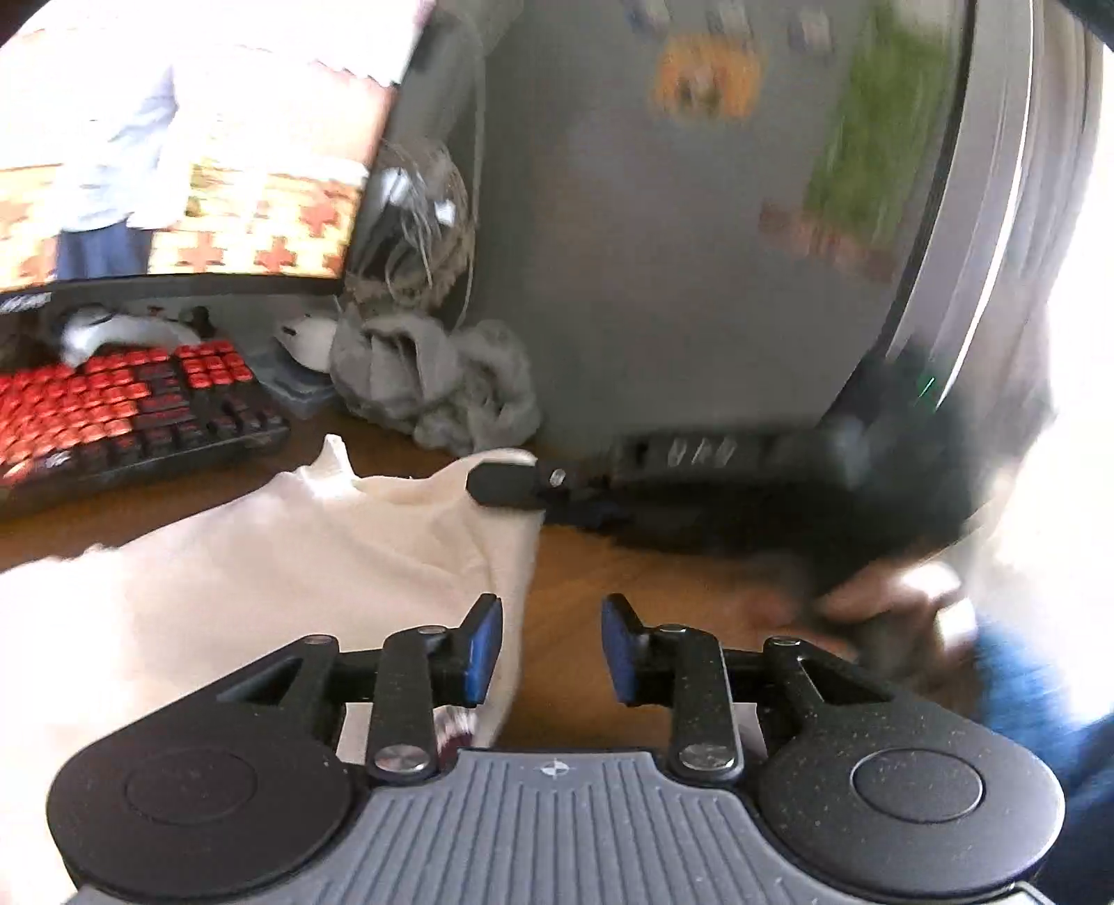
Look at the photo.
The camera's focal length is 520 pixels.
distance from the brown desk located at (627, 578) to the bright screen located at (182, 147), in inches? Return JSON. Answer: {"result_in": 18.0}
distance from the big grey box located at (697, 230) to the red keyboard located at (119, 404), in inches? Return JSON. Answer: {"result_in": 17.7}
What's the grey crumpled cloth's width, in inches? Return JSON. Answer: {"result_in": 4.0}
